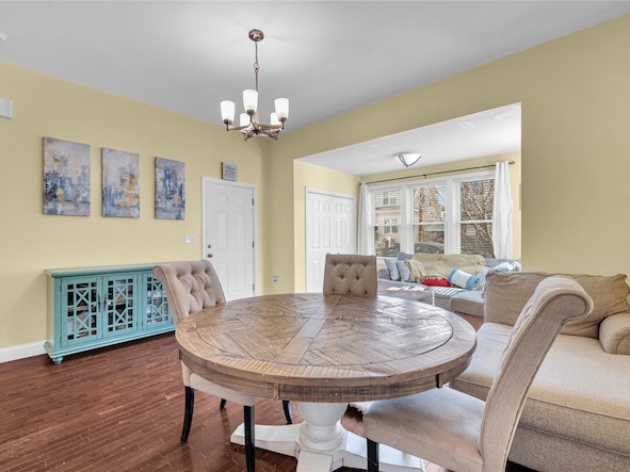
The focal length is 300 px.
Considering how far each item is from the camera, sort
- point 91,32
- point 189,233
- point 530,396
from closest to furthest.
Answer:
point 530,396 < point 91,32 < point 189,233

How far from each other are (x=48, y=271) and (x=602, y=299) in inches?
179

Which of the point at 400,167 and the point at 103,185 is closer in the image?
the point at 103,185

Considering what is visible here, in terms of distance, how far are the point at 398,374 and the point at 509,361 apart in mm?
352

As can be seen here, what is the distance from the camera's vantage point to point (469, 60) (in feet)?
9.17

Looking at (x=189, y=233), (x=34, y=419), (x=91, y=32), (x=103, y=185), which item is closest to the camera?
(x=34, y=419)

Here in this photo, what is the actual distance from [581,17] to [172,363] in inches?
170

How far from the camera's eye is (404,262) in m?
4.99

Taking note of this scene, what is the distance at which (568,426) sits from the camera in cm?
132

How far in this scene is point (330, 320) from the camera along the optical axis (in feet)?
5.18

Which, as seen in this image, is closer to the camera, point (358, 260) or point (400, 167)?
point (358, 260)

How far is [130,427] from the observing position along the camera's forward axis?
1.84 meters

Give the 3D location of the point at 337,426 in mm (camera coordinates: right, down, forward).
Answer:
(115, 992, 1589)

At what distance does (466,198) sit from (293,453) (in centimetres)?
498

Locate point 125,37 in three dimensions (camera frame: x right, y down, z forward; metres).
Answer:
(-1.50, -1.57, 2.38)

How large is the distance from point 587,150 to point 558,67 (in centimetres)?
72

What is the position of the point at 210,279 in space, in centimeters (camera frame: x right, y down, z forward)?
(-73, 31, 212)

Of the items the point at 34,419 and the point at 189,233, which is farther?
the point at 189,233

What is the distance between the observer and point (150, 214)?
12.0ft

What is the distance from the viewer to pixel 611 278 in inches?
83.9

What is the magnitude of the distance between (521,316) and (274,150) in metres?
4.34

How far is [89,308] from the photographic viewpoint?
2.90 metres

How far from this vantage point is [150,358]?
2.91 m
